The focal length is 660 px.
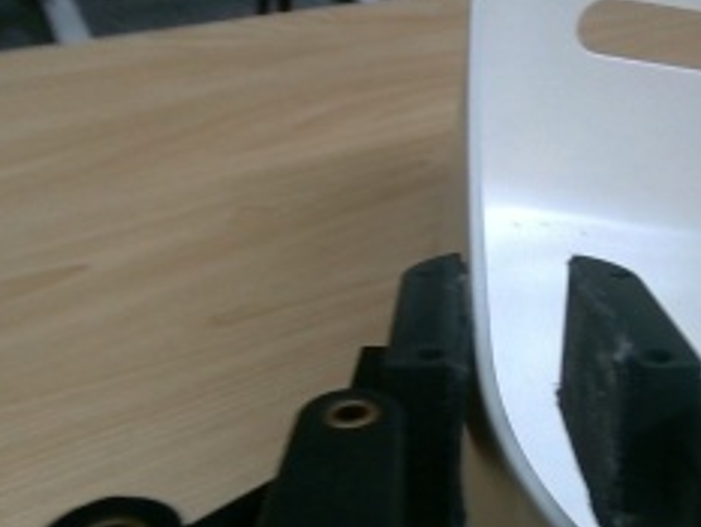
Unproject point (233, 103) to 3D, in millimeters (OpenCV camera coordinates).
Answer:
(-65, -91, 395)

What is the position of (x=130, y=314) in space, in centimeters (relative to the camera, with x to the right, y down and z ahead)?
(-8.7, 2.1, 27.9)

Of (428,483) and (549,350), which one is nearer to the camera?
(428,483)

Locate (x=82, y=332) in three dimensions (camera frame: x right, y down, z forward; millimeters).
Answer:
(-102, 27, 272)

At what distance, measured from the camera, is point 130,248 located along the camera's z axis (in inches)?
12.06

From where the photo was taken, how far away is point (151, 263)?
0.985ft

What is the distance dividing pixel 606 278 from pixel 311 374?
0.590 ft

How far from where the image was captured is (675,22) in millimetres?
511

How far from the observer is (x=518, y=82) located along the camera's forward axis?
10.32 inches

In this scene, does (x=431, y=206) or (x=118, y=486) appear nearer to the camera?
(x=118, y=486)

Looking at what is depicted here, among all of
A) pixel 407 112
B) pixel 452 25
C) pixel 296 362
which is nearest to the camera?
pixel 296 362

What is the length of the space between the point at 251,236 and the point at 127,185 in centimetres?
7.1

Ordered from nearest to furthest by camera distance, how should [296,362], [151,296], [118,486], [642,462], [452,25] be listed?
1. [642,462]
2. [118,486]
3. [296,362]
4. [151,296]
5. [452,25]

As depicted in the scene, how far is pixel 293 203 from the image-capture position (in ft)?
1.088

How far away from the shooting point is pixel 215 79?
0.412 meters

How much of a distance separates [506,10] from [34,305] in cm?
21.8

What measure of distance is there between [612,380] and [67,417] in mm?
217

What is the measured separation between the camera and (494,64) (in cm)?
25.7

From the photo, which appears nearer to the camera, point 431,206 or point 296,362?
point 296,362

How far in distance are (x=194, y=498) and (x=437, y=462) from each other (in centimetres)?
17.0

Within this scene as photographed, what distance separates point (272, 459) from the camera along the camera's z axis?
0.761ft

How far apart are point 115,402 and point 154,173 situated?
5.32 inches

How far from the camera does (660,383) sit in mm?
69
